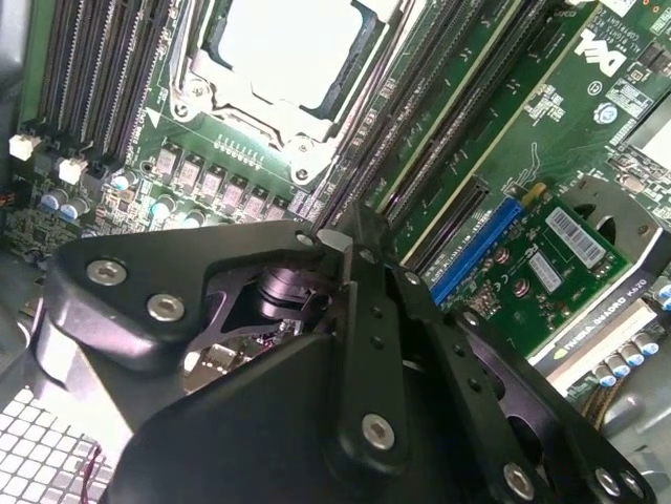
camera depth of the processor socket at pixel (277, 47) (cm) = 15
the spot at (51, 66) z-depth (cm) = 16
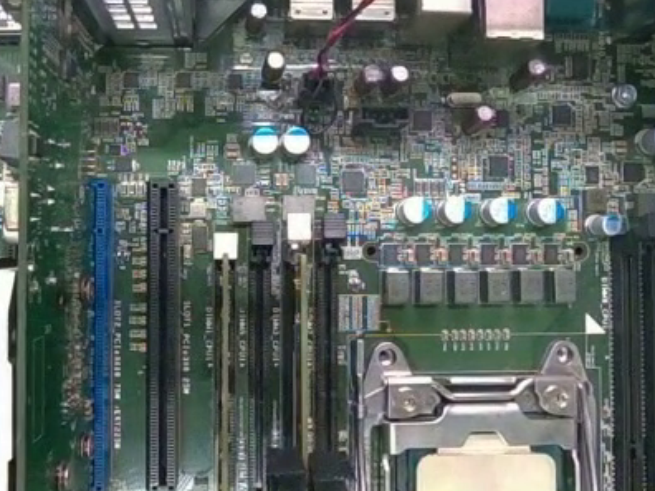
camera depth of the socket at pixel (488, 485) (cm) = 20
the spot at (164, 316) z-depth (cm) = 19
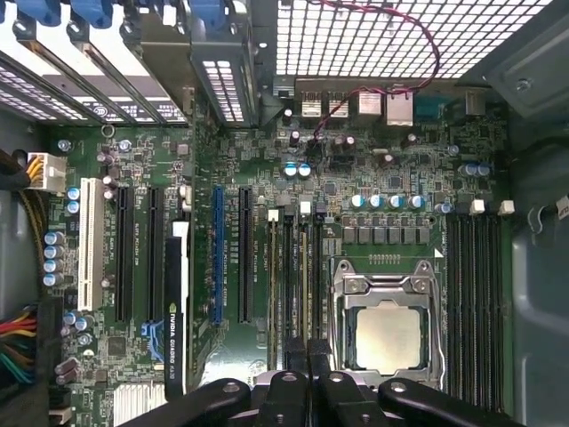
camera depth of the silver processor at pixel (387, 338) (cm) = 23
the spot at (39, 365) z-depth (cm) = 21
